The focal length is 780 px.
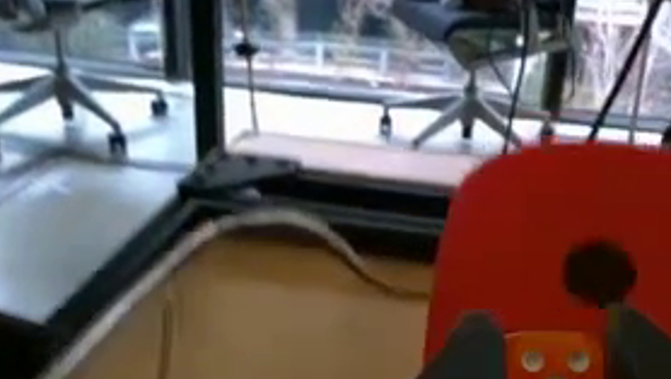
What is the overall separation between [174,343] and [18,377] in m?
0.07

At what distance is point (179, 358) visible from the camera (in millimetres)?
373

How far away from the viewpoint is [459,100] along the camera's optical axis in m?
2.77

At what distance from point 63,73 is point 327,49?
98.8 cm

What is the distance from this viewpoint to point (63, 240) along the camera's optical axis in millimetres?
2327

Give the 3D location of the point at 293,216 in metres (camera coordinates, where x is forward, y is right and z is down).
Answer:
(0.470, -0.023, 0.016)

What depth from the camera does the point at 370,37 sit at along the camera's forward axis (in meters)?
3.18

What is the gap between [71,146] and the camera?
2.93 metres

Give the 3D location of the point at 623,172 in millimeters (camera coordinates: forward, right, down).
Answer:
(193, 74, -4)

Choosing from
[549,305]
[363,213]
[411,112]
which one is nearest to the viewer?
[549,305]

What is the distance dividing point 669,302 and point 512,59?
244.0 cm

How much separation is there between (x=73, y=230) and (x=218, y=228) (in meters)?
2.02

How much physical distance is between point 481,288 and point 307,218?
284 mm

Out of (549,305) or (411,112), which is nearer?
(549,305)

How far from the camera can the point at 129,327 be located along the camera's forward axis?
393mm

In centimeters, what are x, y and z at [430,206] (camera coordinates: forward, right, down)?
(49.4, 6.2, 1.1)

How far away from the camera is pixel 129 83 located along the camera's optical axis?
10.570 feet

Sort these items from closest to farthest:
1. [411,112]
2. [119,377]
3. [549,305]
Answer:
[549,305], [119,377], [411,112]

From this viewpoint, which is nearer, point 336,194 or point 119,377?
point 119,377

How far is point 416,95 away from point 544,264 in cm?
294.8

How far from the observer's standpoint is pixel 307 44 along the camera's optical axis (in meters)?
3.28

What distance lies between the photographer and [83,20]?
3200 millimetres

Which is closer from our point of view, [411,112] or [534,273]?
[534,273]
